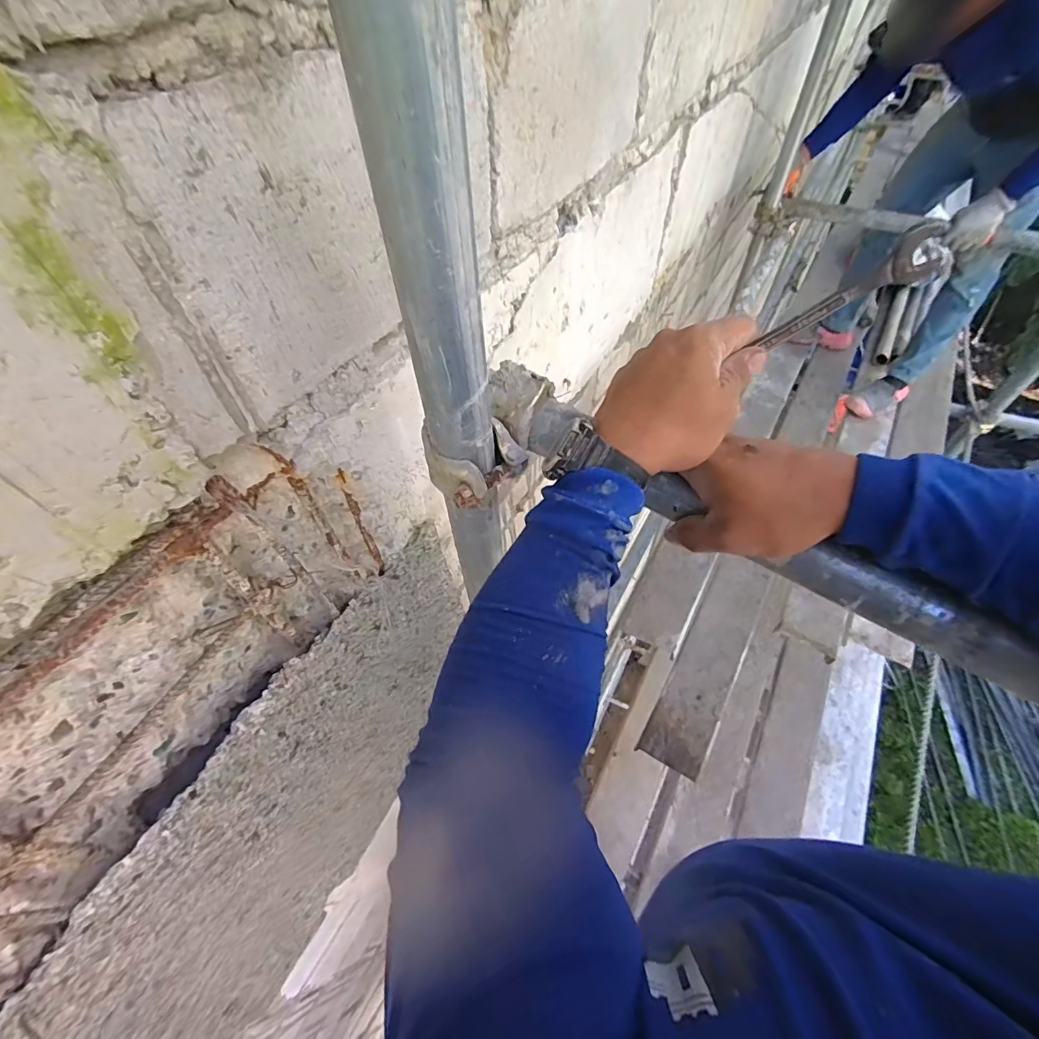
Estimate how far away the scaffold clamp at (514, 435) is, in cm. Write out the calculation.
Endpoints: (431, 482), (553, 386)
Actual size ≈ 12.6 cm
Size in pixels = √((553 - 431)² + (482 - 386)²) = 155 px
Focal length ≈ 480 px
Distance from the camera = focal length × actual size / size in pixels = 480 × 12.6 / 155 = 39.0 cm
